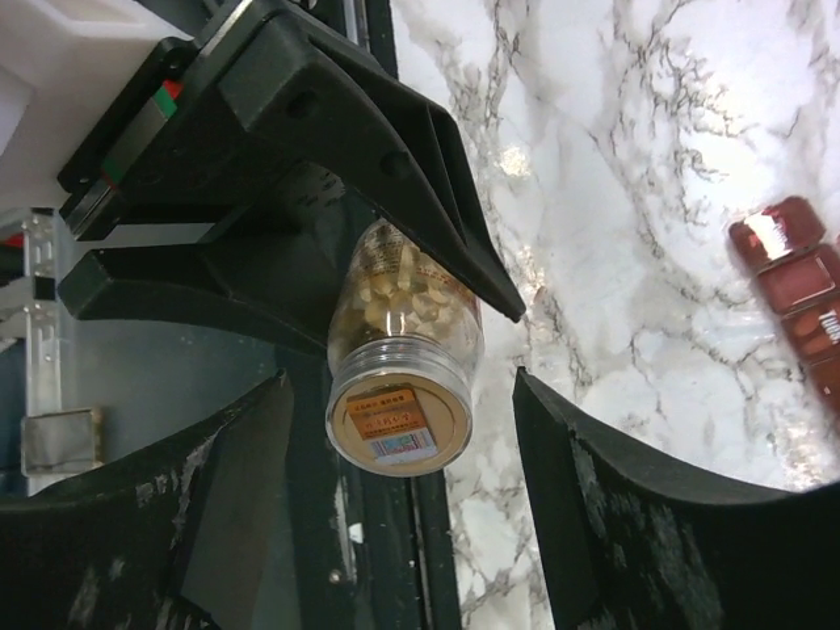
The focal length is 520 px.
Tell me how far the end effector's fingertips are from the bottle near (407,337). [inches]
0.7 inches
